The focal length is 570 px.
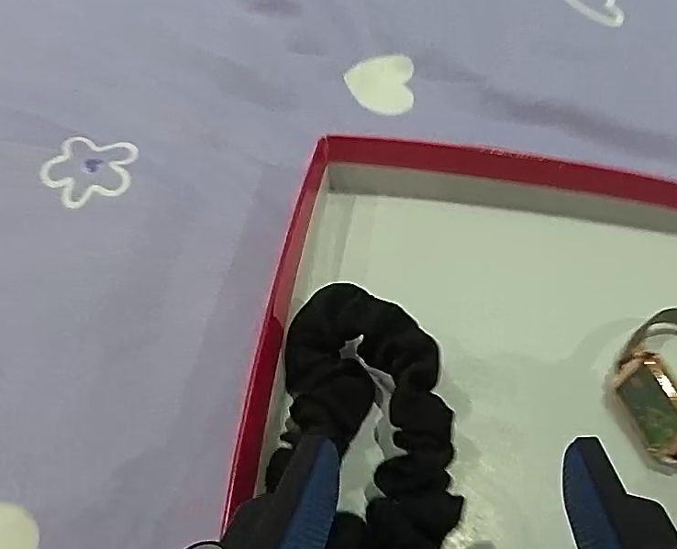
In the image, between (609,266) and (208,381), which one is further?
(609,266)

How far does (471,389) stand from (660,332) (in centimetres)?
8.4

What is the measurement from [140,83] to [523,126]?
187 millimetres

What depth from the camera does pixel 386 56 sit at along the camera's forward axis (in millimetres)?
280

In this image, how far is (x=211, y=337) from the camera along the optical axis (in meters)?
0.191

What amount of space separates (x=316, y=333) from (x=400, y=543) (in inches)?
2.71

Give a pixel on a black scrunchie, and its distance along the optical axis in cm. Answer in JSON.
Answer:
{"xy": [404, 420], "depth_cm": 15.9}

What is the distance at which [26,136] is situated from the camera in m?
0.231

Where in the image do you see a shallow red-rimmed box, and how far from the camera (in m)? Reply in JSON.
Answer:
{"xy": [550, 174], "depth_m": 0.221}

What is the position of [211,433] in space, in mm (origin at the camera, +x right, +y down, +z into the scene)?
(-42, 49, 173)

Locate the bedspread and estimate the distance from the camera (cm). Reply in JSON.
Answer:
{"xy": [294, 25], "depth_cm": 27.9}

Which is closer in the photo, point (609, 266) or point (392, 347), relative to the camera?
point (392, 347)

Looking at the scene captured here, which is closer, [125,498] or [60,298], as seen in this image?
[125,498]

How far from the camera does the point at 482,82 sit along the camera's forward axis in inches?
10.65

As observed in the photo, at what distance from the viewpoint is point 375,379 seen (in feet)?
0.584

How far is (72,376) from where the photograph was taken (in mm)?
177

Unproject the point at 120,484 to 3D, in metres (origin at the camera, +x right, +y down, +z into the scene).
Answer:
(-0.071, 0.063, 0.160)

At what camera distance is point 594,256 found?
0.721 ft

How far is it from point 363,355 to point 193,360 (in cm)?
5.9

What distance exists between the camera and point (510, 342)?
19.7 centimetres
